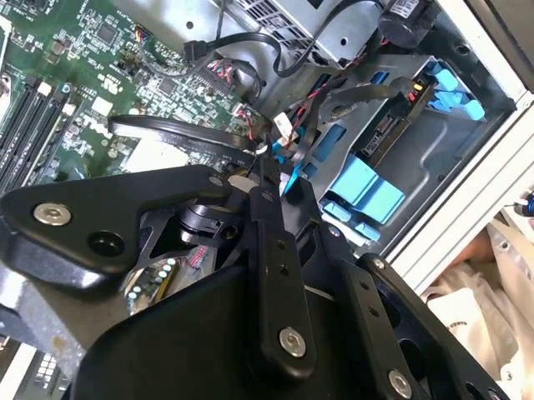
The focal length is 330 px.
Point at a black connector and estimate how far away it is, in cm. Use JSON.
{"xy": [195, 49], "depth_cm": 25.5}
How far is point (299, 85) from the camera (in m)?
0.33
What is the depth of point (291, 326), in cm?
6.8
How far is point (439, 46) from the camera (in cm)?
20.3
